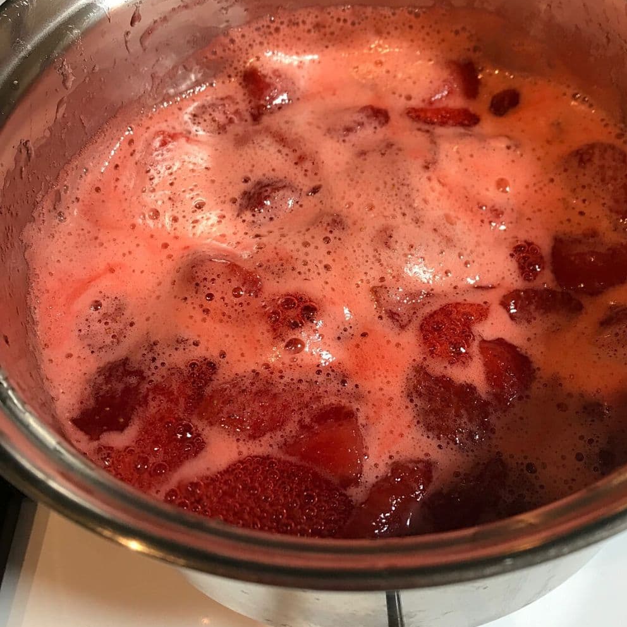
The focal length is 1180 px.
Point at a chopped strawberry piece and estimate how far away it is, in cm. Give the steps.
Location: (268, 498)
Edges: (170, 489), (353, 505)
Size in pixels = √((353 - 170)² + (505 - 489)²) = 184 px
Real size ≈ 4.1 cm
Distance = focal length × real size / size in pixels = 1180 × 4.1 / 184 = 26.3 cm
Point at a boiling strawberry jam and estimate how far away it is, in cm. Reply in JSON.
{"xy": [365, 284], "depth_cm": 30.2}
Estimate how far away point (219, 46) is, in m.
0.330
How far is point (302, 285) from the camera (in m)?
0.301
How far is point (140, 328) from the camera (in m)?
0.294
